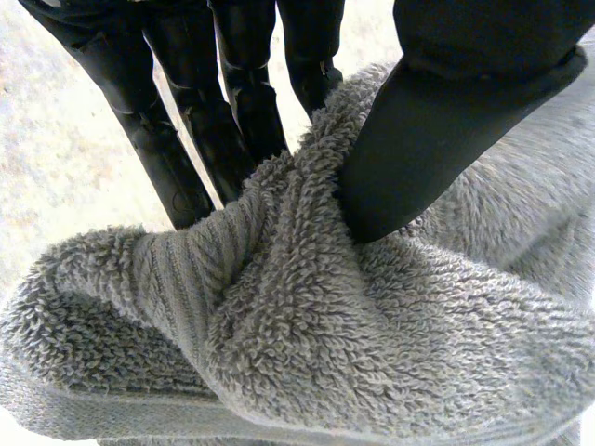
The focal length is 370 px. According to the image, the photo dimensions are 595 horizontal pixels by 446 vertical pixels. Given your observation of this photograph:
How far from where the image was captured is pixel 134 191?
702 mm

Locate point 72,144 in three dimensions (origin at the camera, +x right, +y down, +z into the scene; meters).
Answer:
(-0.397, -0.144, 0.637)

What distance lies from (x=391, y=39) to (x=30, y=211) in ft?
2.825

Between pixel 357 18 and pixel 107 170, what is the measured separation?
2.090ft

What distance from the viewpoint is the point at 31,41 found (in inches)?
22.77

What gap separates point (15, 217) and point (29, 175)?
78 mm

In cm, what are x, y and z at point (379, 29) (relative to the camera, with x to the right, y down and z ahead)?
(19.5, -47.1, 86.6)

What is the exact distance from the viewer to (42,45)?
58.5 centimetres

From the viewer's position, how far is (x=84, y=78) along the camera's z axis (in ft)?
2.040

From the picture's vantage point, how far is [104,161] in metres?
0.666

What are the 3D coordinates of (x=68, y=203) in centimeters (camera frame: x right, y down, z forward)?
(-41.7, -4.0, 65.6)

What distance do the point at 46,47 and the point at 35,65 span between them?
0.034m

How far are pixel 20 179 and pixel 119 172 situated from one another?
0.153m

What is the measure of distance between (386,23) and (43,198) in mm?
827

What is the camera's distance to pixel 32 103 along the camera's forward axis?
0.597 m

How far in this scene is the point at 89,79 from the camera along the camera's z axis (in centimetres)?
62.5

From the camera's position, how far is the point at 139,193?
0.707m

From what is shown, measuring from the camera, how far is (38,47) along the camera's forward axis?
58.5 centimetres
